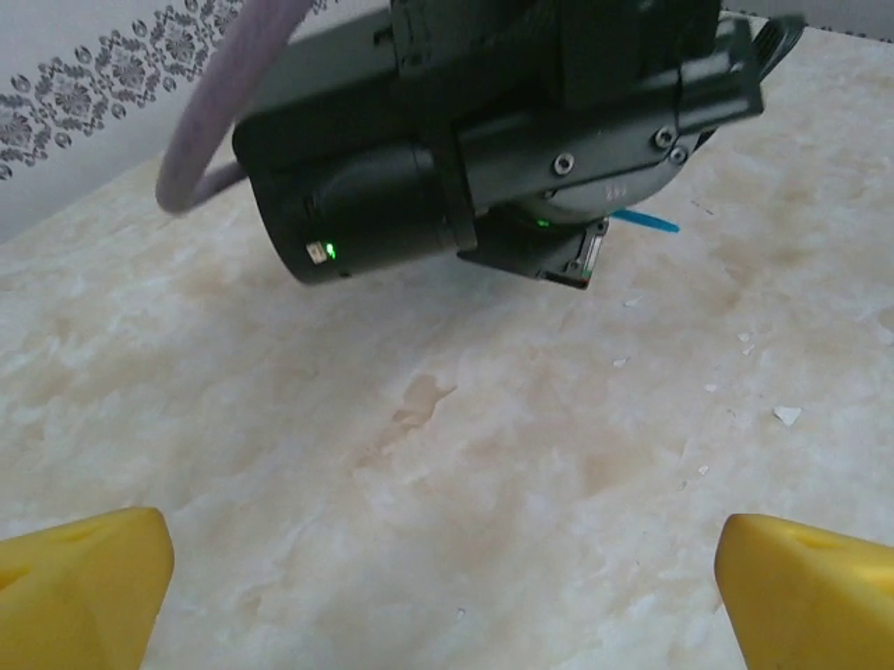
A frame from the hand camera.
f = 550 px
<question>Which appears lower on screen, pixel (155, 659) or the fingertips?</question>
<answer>pixel (155, 659)</answer>
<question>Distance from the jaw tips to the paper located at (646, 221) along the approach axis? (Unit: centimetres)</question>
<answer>29.4 cm</answer>
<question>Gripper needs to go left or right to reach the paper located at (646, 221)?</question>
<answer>right</answer>
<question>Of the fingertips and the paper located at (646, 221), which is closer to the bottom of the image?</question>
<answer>the fingertips</answer>
